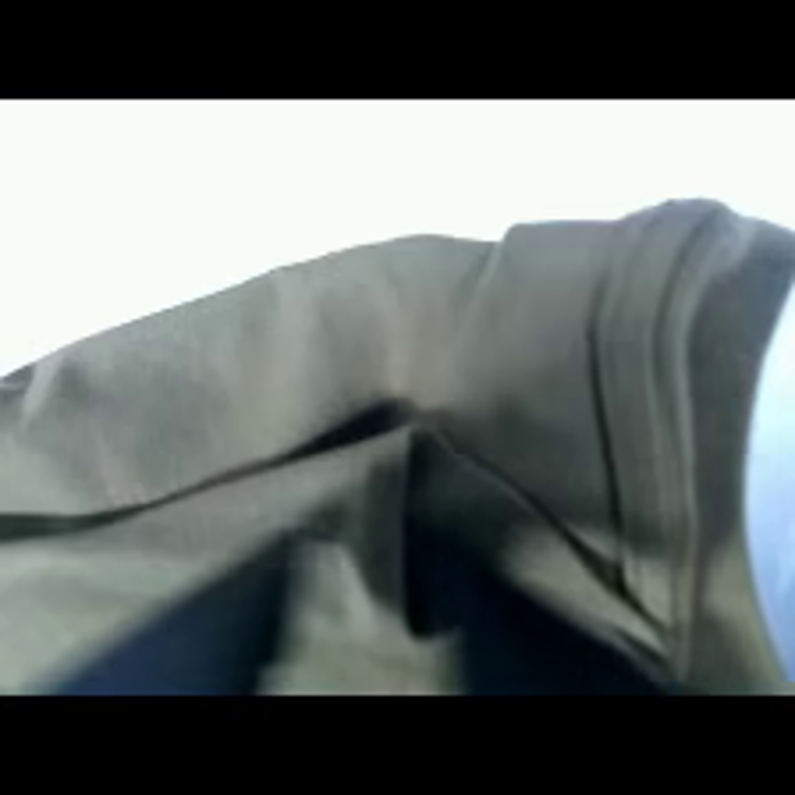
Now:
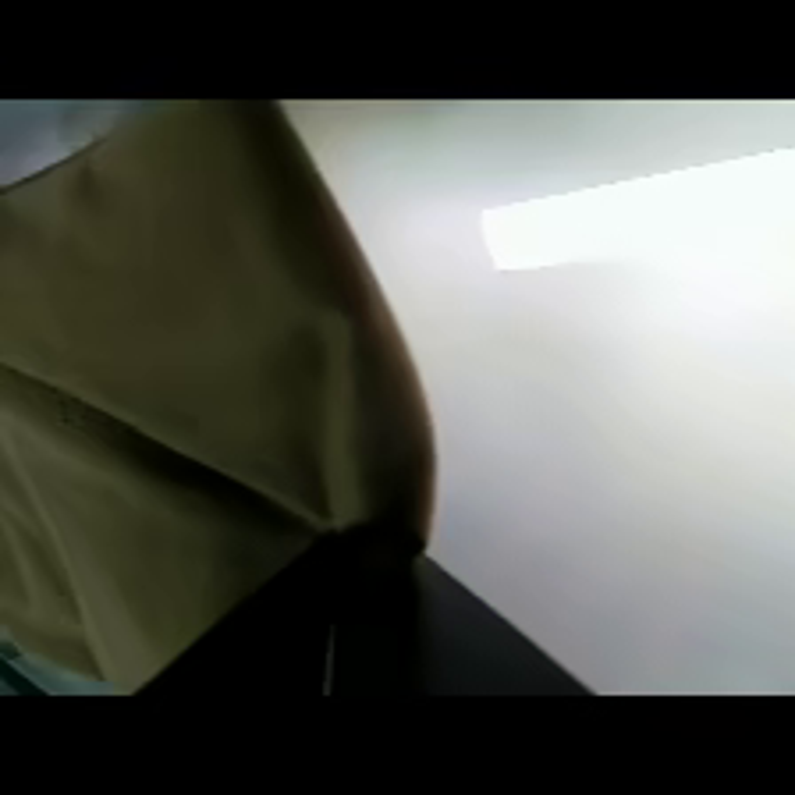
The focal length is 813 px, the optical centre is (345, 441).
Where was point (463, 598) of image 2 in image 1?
on the gripper
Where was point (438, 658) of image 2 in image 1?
on the gripper
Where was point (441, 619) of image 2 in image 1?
on the gripper
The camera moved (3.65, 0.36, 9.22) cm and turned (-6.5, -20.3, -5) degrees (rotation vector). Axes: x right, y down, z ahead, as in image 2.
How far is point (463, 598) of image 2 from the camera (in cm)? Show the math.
Same point in image 1: it moves with the camera, so can't triangulate
Depth ≈ 13.0 cm
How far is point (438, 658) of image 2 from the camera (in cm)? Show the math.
Same point in image 1: it moves with the camera, so can't triangulate
Depth ≈ 10.9 cm
